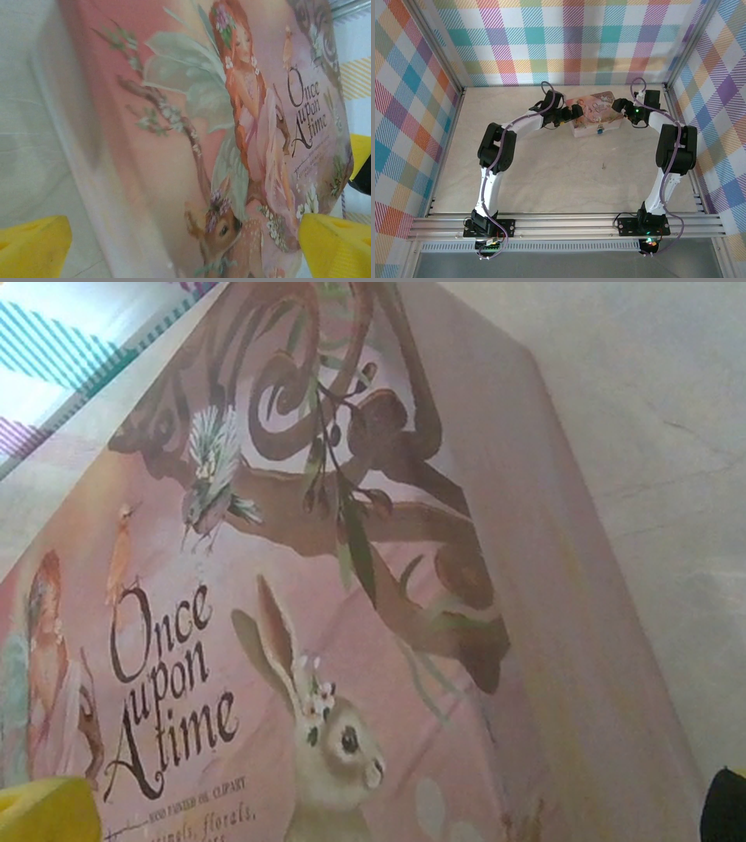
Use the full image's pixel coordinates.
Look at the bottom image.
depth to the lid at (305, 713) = 4.5in
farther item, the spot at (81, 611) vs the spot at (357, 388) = the spot at (81, 611)
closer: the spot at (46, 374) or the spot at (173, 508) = the spot at (173, 508)
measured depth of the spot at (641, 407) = 6.5in
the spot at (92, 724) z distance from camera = 7.3in
